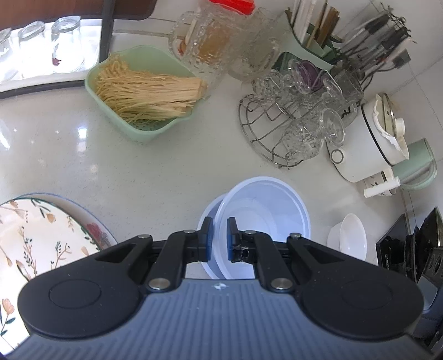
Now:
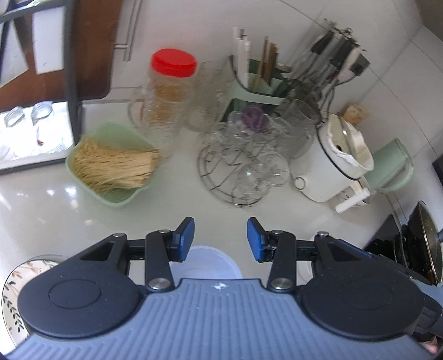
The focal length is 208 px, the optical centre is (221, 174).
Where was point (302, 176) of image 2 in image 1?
[341, 149]
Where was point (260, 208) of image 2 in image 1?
[297, 174]
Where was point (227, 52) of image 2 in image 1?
[283, 5]
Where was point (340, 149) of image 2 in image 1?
[385, 130]
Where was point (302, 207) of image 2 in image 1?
[334, 183]
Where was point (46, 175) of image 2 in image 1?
[57, 99]
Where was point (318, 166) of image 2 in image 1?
[358, 143]
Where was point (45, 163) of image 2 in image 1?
[58, 86]
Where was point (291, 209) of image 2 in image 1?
[325, 182]
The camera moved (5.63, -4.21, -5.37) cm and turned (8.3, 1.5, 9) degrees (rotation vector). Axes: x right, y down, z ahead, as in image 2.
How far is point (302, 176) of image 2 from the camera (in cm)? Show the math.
Match in image 1: (341, 149)
Lens distortion: too large to triangulate
Estimated depth: about 48.8 cm
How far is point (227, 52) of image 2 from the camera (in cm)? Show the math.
Match in image 1: (283, 5)
Lens distortion: too large to triangulate
Estimated depth: about 42.8 cm
